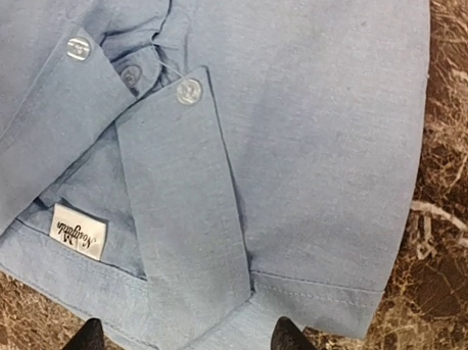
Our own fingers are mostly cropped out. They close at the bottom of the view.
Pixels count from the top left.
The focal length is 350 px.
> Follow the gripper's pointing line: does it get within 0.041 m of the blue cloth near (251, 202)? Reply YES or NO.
YES.
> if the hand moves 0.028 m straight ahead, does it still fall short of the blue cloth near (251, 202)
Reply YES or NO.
YES.
